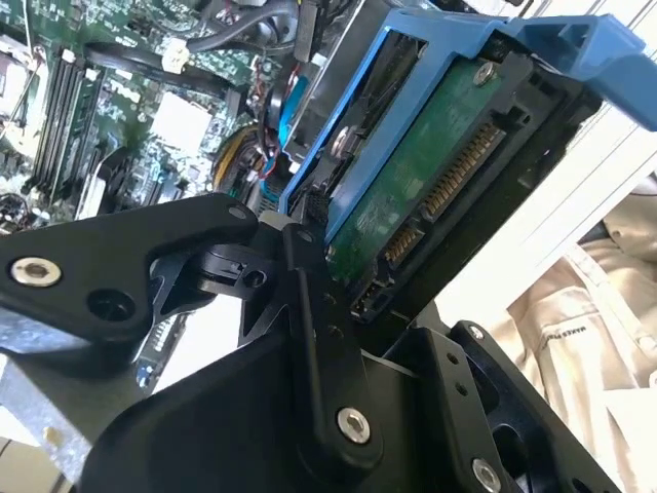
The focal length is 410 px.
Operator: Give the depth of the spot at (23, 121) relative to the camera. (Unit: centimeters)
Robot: 37.3 cm
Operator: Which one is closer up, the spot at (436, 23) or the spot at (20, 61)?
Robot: The spot at (436, 23)
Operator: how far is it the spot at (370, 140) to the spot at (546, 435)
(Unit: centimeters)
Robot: 9.8 cm
